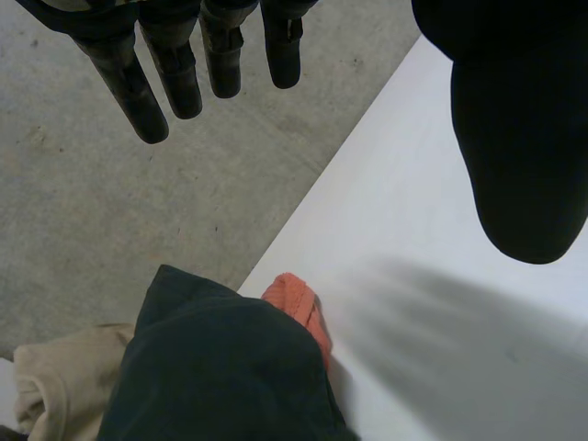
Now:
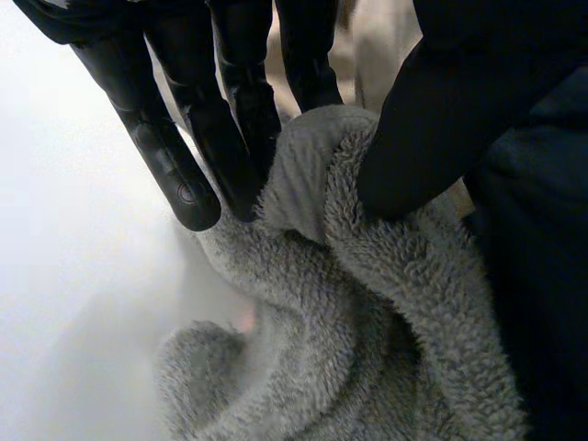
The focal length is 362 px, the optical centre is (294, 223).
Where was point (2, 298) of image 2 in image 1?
out of view
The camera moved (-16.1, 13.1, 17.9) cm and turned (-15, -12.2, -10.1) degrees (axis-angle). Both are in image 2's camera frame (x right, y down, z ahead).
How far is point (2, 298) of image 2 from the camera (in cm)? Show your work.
In image 1: out of view, so can't triangulate
Depth by eye ≈ 30.7 cm
